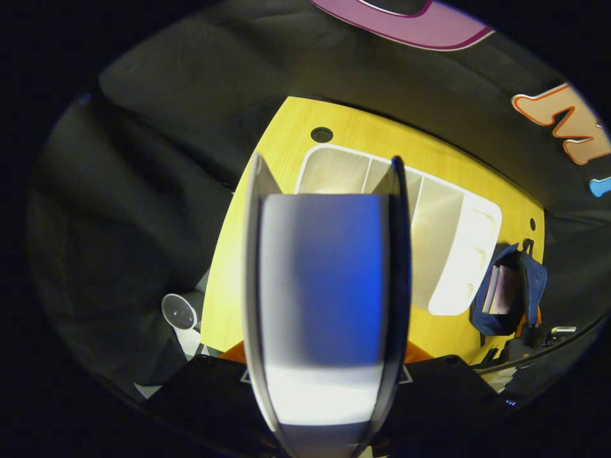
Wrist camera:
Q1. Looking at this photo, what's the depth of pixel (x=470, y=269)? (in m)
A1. About 0.249 m.

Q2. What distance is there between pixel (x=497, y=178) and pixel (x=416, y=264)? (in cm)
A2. About 50.4 cm.

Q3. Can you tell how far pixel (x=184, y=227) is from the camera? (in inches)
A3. About 27.3 in.

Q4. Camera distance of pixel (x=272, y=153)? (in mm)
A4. About 424 mm.

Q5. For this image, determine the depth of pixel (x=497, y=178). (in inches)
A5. About 16.7 in.

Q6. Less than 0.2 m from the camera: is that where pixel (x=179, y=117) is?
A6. Nope.

